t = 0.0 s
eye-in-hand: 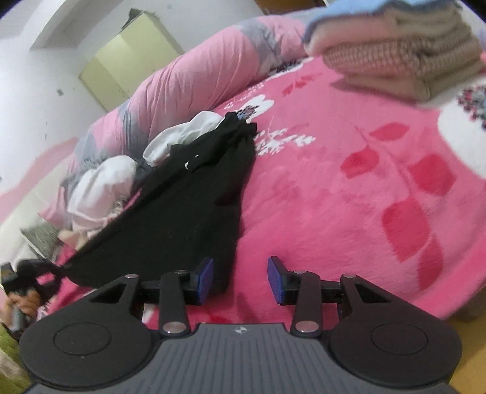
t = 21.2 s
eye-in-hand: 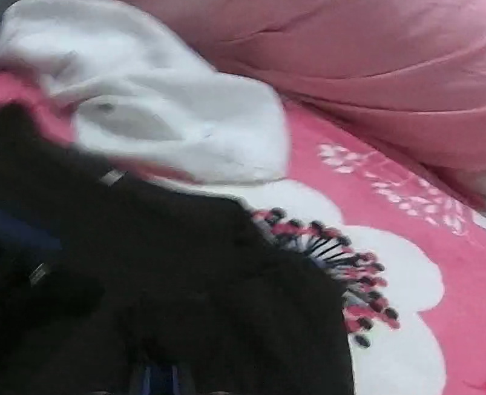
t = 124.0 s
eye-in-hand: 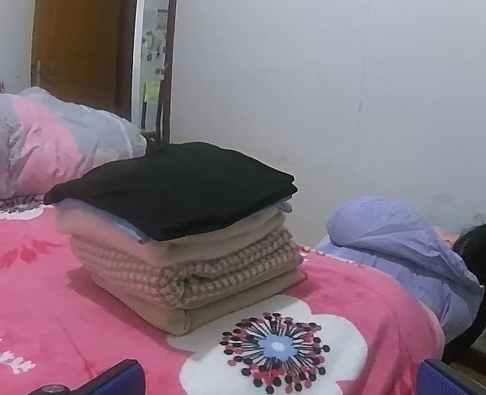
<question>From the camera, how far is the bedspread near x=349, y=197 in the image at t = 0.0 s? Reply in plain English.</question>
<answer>It's about 180 millimeters away.</answer>
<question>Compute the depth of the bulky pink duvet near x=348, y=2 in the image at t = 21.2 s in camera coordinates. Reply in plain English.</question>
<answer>I'd say 436 millimeters.</answer>
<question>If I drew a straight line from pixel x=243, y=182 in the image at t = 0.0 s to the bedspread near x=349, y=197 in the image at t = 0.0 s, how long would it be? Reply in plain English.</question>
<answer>I'd say 159 millimeters.</answer>
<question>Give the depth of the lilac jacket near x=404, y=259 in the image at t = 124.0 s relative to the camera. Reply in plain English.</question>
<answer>It's about 785 millimeters away.</answer>
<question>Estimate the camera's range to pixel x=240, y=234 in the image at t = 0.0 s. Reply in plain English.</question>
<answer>That's 230 millimeters.</answer>
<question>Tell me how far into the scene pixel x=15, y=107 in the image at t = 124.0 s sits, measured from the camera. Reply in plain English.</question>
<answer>1029 millimeters from the camera.</answer>
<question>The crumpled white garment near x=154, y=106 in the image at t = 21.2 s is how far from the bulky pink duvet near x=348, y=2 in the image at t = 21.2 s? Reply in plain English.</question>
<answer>~247 millimeters</answer>
